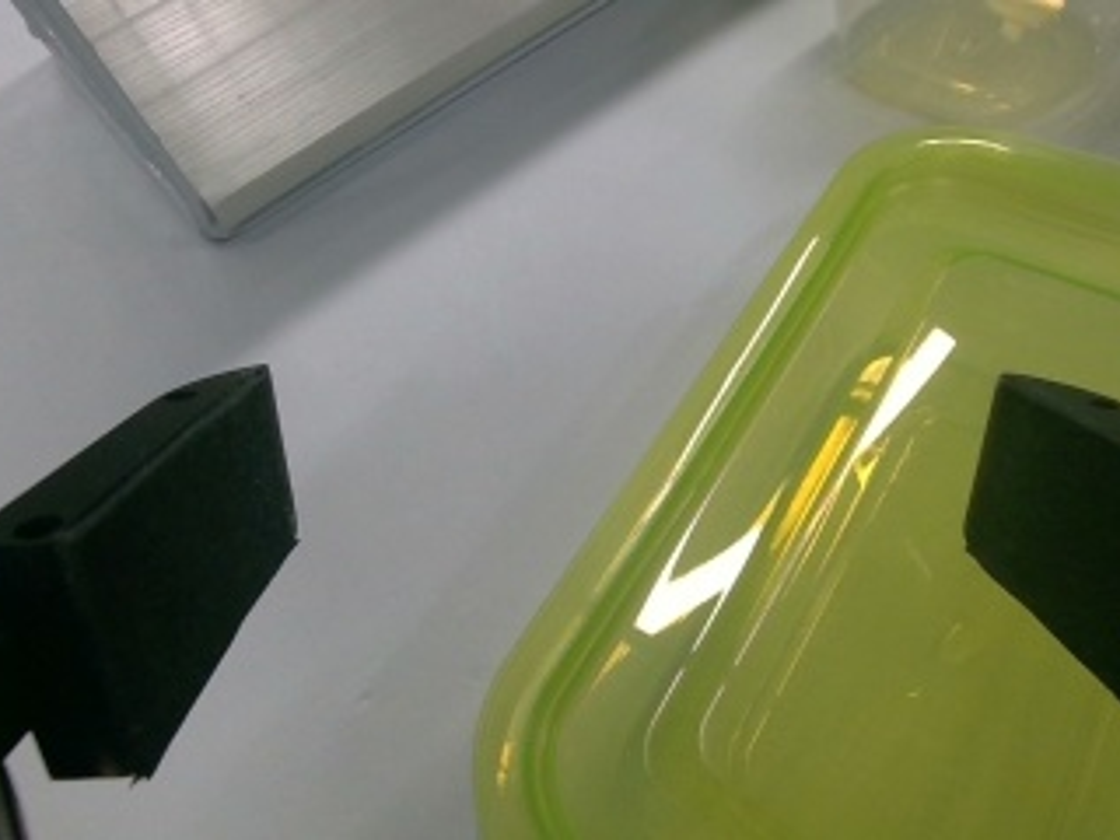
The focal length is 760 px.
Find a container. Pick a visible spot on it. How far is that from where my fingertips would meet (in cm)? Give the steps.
Where the fingertips would meet: pixel (645, 434), depth ≈ 11.2 cm
Container: pixel (988, 61), depth ≈ 22.7 cm
Forward = object depth − fingertip depth = 22.7 − 11.2 = 11.5 cm
Right of the fingertips ≈ 11.4 cm
Down from the fingertips ≈ -11.0 cm
Straight-line distance = √(forward² + right² + down²) = √(11.5² + 11.4² + (-11.0)²) = 19.6 cm
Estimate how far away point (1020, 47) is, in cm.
22.8
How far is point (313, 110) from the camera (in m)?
0.23
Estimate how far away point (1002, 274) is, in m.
0.19
